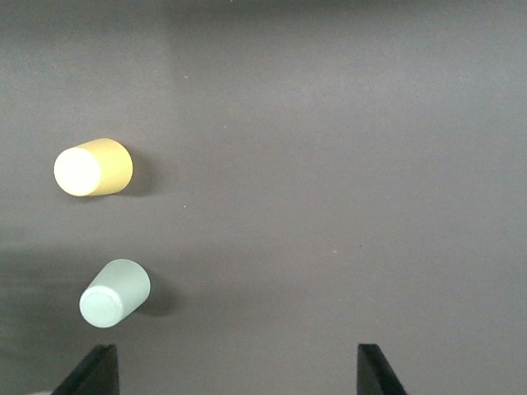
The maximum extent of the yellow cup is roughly 10.0 cm.
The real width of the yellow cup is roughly 6.6 cm.
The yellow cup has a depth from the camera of 47.6 cm.
